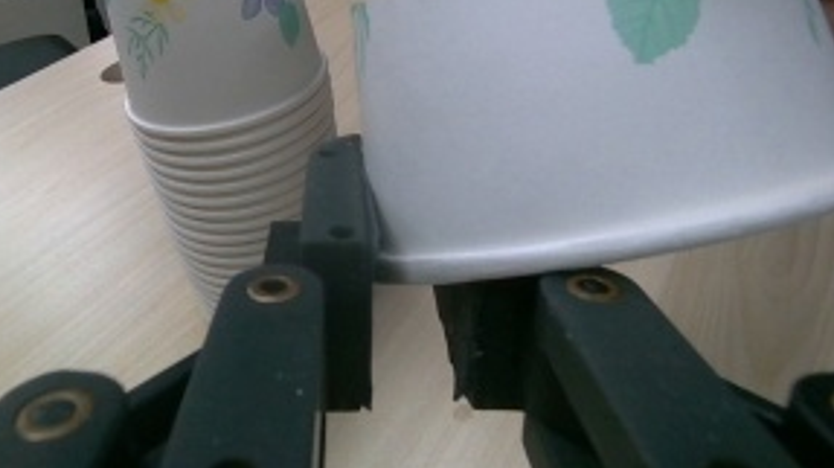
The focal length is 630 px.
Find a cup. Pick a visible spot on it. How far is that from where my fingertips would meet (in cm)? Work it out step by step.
Where the fingertips would meet: at (391, 190), depth ≈ 11.4 cm
Cup: at (611, 117), depth ≈ 7.6 cm
Forward = object depth - fingertip depth = 7.6 - 11.4 = -3.8 cm
Right of the fingertips ≈ 2.3 cm
Down from the fingertips ≈ -1.1 cm
Total distance = √(forward² + right² + down²) = √((-3.8)² + 2.3² + (-1.1)²) = 4.6 cm
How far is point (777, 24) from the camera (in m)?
0.08
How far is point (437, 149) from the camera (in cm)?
8.6
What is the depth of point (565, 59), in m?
0.08
